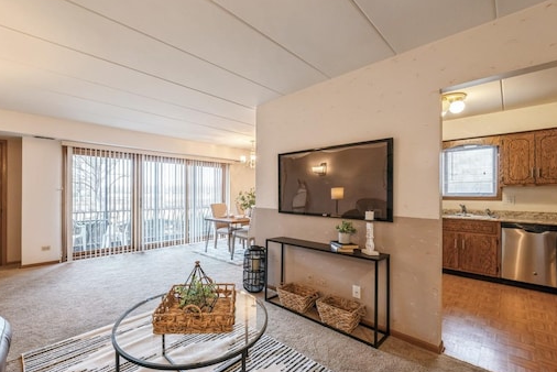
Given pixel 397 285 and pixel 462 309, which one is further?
pixel 462 309

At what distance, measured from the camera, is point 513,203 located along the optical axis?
4.28 metres

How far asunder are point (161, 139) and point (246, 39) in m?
4.09

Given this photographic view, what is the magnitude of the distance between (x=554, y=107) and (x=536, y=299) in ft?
8.34

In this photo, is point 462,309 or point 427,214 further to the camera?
point 462,309

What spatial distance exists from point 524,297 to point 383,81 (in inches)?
125

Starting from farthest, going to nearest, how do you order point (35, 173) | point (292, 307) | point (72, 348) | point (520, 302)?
1. point (35, 173)
2. point (520, 302)
3. point (292, 307)
4. point (72, 348)

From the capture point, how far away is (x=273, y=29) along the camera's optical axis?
1.94 metres

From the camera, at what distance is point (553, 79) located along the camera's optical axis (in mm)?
3048

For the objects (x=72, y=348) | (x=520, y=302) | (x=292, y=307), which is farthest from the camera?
(x=520, y=302)

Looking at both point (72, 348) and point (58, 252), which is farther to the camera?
point (58, 252)

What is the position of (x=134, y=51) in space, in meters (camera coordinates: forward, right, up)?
(2.11, -1.25, 1.16)

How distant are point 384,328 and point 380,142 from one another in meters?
1.69

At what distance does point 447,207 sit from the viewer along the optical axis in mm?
4816

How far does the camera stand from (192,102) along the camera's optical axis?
3428 millimetres

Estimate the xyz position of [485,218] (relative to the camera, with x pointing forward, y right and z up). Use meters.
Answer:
(4.05, 2.93, -0.47)

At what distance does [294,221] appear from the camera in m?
3.18

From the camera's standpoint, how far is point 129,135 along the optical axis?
4.88m

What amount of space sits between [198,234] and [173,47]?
511 centimetres

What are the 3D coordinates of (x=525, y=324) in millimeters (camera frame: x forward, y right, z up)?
(2751, 2348, -1335)

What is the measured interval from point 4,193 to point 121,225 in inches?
75.7

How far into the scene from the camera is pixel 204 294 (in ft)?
5.28

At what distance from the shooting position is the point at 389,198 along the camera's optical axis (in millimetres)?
2428
